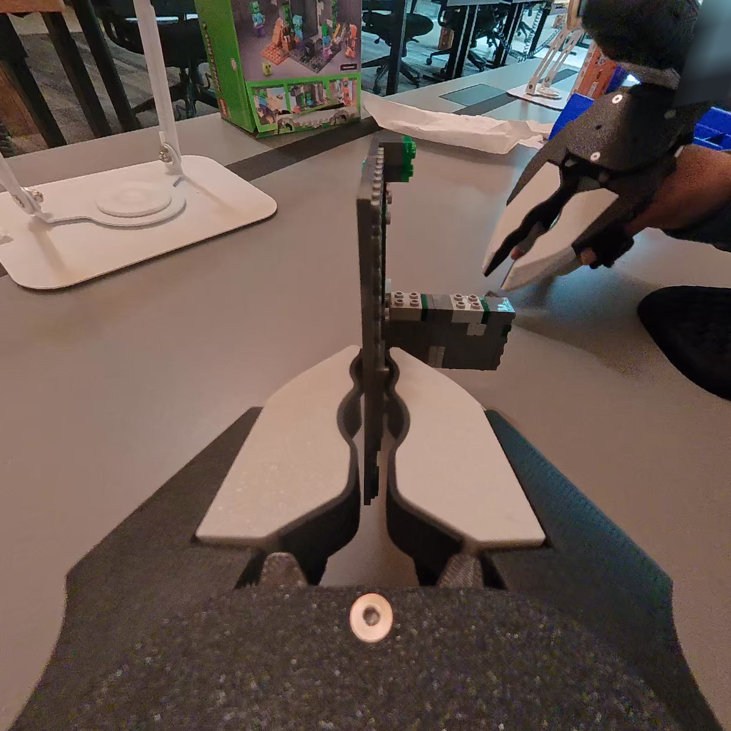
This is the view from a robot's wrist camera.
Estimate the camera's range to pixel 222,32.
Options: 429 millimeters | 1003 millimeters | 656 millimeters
429 millimeters
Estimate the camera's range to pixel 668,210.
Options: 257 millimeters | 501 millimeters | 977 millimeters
257 millimeters
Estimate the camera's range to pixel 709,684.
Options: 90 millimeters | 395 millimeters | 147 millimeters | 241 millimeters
147 millimeters
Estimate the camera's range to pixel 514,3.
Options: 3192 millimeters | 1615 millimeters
3192 millimeters
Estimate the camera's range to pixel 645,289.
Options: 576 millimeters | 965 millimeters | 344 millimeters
344 millimeters
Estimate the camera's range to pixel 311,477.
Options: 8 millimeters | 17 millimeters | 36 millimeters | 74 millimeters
74 millimeters
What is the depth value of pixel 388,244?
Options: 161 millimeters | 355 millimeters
355 millimeters
